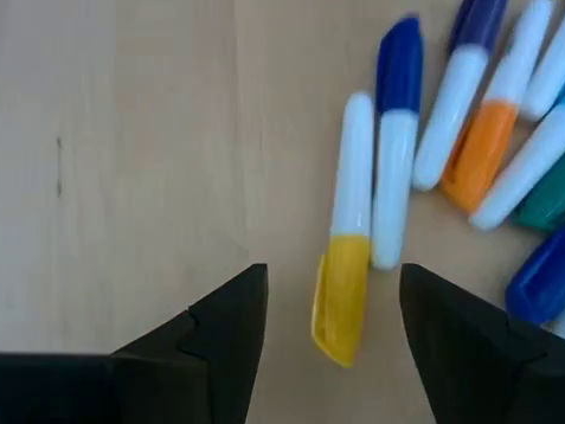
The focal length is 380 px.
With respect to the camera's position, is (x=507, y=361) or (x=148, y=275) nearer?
(x=507, y=361)

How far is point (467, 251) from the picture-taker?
0.413ft

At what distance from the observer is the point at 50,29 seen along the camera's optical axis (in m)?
0.15

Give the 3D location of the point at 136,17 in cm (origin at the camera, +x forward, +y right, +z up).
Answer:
(15.4, -5.8, 7.8)

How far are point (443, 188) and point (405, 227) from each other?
18 mm

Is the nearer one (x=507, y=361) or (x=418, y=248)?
(x=507, y=361)

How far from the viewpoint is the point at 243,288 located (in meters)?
0.09

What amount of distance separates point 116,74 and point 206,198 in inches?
2.45

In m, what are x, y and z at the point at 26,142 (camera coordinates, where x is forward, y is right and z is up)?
(0.141, -0.094, 0.025)

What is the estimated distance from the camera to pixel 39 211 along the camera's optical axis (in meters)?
0.14

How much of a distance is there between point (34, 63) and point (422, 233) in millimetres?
159

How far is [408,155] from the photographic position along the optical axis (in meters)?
0.13

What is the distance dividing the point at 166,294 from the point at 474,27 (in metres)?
0.14

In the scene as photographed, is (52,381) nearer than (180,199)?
Yes

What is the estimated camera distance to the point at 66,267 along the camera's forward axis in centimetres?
12.9

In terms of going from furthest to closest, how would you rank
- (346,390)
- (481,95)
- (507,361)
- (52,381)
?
(481,95)
(346,390)
(507,361)
(52,381)

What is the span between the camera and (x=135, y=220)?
0.435 ft

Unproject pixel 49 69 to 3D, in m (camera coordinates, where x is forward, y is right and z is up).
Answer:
(0.149, -0.090, 0.055)

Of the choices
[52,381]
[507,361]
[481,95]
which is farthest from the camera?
[481,95]

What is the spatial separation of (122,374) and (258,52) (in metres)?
0.14

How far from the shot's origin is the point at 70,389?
36mm

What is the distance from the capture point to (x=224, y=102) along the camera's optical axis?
0.469ft

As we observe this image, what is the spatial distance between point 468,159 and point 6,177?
0.528 feet
